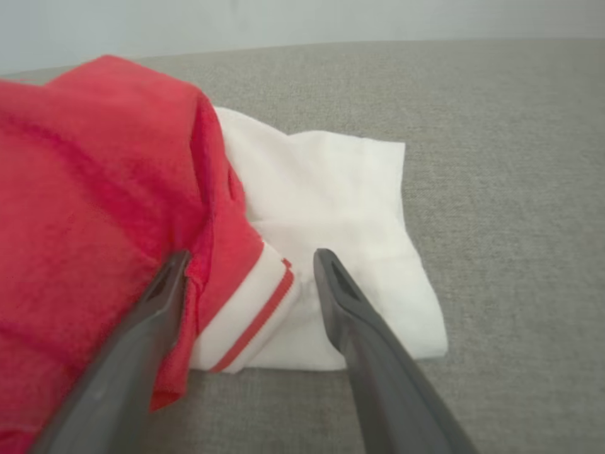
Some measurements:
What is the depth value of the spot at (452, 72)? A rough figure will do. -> Somewhere near 23 centimeters.
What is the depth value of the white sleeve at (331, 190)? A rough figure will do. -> Somewhere near 14 centimeters.
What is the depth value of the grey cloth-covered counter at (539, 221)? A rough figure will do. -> Somewhere near 14 centimeters.
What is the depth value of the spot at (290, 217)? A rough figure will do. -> Somewhere near 13 centimeters.
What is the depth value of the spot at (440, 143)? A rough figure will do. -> Somewhere near 18 centimeters.
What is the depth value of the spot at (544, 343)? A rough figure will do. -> Somewhere near 11 centimeters.
